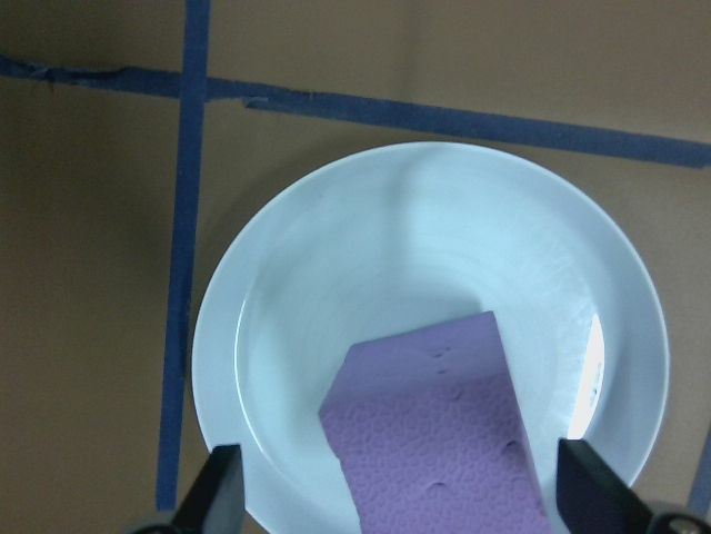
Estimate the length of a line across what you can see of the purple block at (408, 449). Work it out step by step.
True size ≈ 5.4 cm
Edge pixels: (342, 467), (520, 420)
Apparent size = √((520 − 342)² + (467 − 420)²) = 184 px
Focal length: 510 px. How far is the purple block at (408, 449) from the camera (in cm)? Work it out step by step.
Distance from the camera = focal length × true size / apparent size = 510 × 5.4 / 184 = 15.0 cm
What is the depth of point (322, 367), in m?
0.22
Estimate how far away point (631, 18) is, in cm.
18.8
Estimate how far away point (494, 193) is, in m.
0.20
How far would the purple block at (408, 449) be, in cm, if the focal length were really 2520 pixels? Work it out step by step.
Distance from the camera = focal length × true size / apparent size = 2520 × 5.4 / 184 = 74.0 cm
